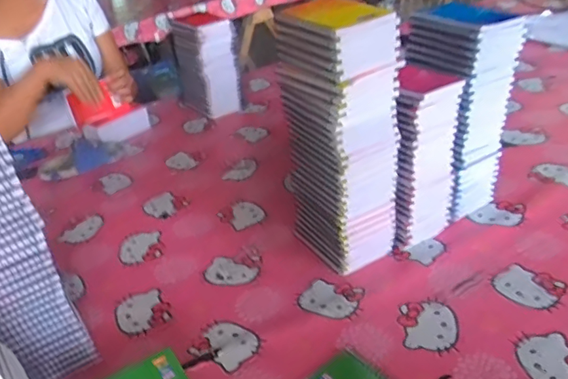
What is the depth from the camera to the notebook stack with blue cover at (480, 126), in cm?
78.2
